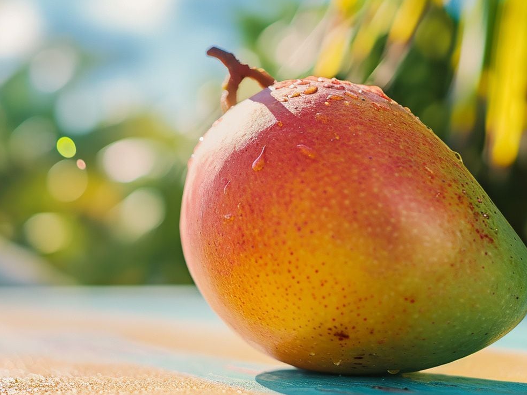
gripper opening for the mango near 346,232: 8 cm
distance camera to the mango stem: 35 cm
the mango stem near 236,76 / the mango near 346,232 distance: 9 cm
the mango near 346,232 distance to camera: 29 cm
